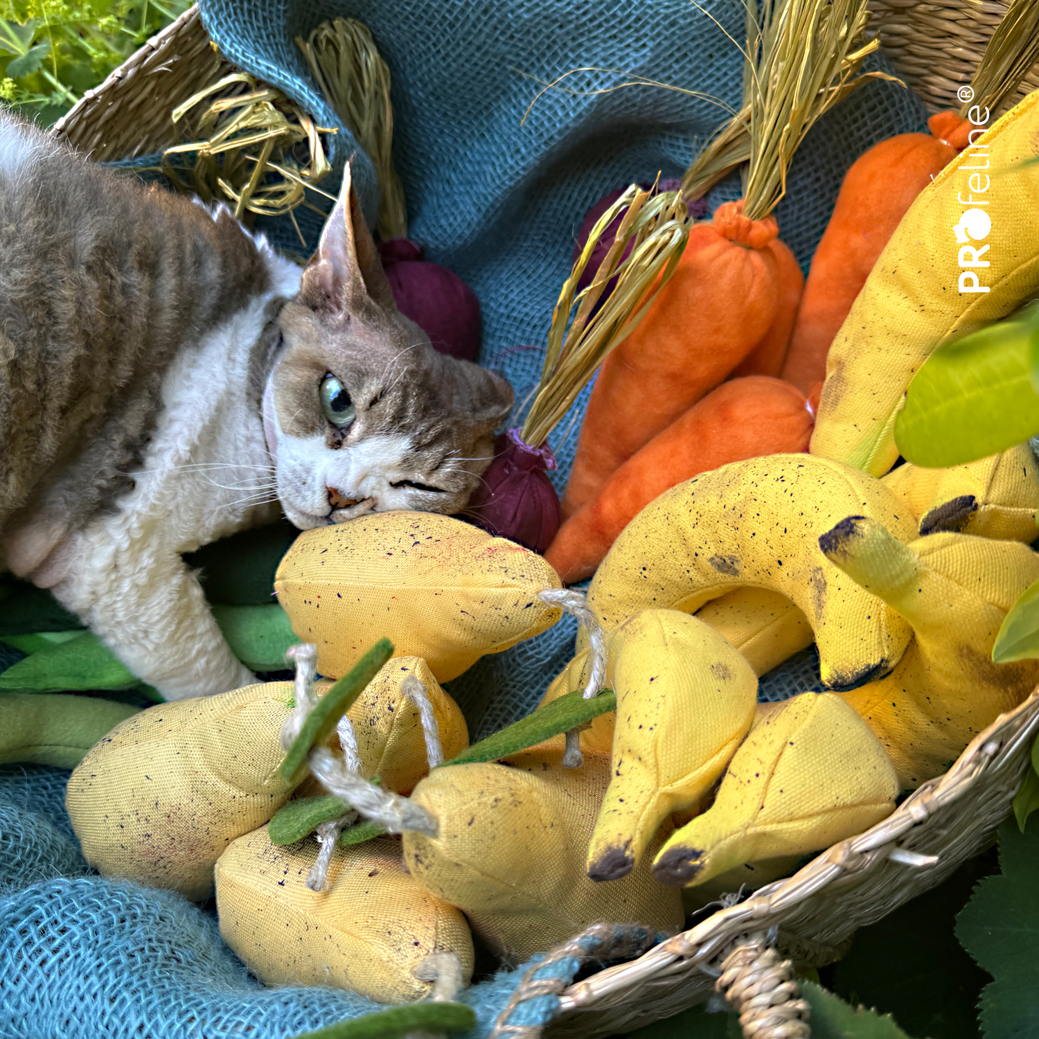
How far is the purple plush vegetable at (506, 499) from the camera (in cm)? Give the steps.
Edges: (546, 441), (505, 538)
Actual size ≈ 4.5 cm
Size in pixels = √((546 - 505)² + (538 - 441)²) = 105 px
Focal length ≈ 1270 px
Depth = focal length × actual size / size in pixels = 1270 × 4.5 / 105 = 54.4 cm
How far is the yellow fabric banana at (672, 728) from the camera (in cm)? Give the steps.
Edges: (647, 609), (619, 878)
Actual size ≈ 8.1 cm
Size in pixels = √((647 - 619)² + (878 - 609)²) = 270 px
Depth = focal length × actual size / size in pixels = 1270 × 8.1 / 270 = 38.1 cm
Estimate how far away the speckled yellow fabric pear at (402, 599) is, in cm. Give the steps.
Edges: (277, 597), (560, 609)
Actual size ≈ 10.0 cm
Size in pixels = √((560 - 277)² + (609 - 597)²) = 283 px
Depth = focal length × actual size / size in pixels = 1270 × 10.0 / 283 = 44.9 cm
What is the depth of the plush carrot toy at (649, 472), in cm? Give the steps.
Edges: (543, 554), (807, 402)
Actual size ≈ 12.5 cm
Size in pixels = √((807 - 543)² + (554 - 402)²) = 305 px
Depth = focal length × actual size / size in pixels = 1270 × 12.5 / 305 = 52.0 cm
